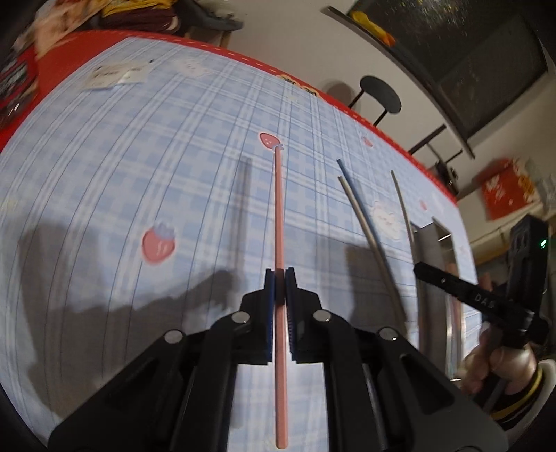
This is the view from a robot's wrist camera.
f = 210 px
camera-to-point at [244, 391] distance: 0.114m
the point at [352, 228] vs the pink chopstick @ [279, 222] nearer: the pink chopstick @ [279, 222]
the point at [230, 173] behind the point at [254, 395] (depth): 0.068m
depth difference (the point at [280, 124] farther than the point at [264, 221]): 0.069m
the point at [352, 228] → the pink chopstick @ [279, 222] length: 0.116m
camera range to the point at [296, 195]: 0.209m
